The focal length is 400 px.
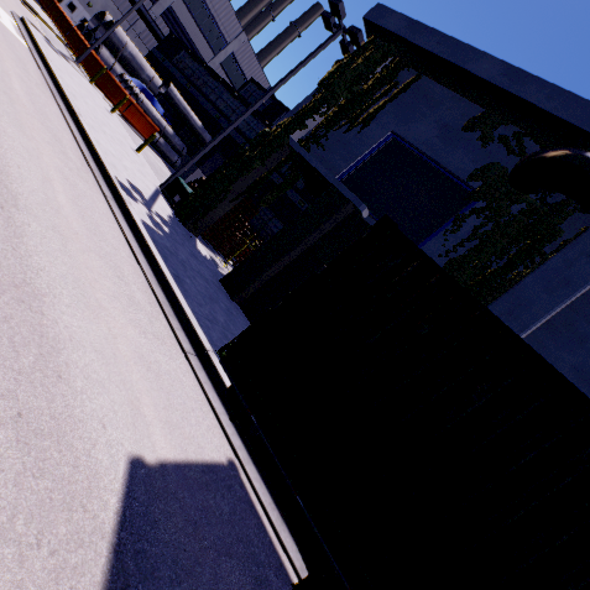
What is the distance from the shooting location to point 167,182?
16.2 meters

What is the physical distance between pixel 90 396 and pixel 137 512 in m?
1.26

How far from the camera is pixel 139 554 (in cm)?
323

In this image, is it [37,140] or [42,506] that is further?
[37,140]

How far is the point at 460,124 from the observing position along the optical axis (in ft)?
42.1

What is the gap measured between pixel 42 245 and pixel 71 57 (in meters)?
24.9

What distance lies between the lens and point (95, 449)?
3579 millimetres

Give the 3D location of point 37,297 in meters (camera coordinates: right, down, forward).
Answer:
(-2.98, 0.02, 4.35)

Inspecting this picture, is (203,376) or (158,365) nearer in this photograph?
(158,365)

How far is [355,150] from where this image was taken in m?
13.9

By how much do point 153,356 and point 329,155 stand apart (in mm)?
10713

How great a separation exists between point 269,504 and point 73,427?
10.8 feet

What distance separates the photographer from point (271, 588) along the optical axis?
14.9 ft

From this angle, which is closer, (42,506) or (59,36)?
(42,506)

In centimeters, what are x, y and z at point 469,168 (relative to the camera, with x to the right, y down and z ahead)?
(514, -379, 1220)

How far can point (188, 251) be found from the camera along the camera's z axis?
12.2 m

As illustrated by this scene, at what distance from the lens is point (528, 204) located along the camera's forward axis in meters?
11.2

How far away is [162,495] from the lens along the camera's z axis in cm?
397

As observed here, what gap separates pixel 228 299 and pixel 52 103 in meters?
8.02

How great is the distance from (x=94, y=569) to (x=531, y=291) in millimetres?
10305

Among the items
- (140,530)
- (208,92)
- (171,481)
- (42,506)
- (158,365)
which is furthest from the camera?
(208,92)

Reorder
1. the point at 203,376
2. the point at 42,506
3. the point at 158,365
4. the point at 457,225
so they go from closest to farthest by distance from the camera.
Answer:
the point at 42,506, the point at 158,365, the point at 203,376, the point at 457,225

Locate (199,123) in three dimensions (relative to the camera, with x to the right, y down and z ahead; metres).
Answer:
(-7.20, -12.82, 28.77)
